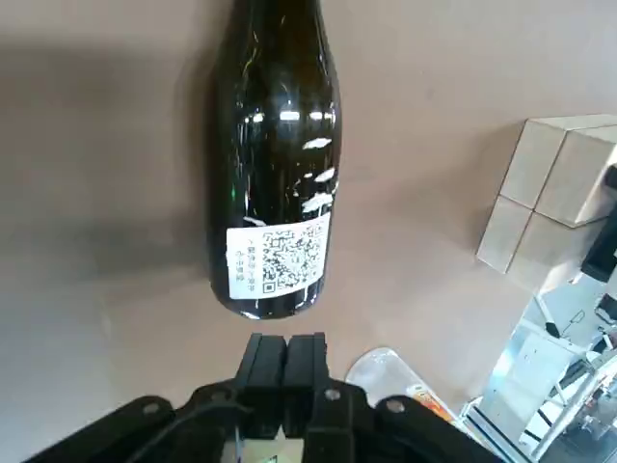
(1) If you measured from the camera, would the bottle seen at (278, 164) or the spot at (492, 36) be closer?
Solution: the bottle seen at (278, 164)
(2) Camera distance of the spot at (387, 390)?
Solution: ~46.9 centimeters
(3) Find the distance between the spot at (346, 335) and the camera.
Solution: ~46.2 centimeters
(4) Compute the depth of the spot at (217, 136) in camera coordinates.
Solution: ~20.3 centimeters
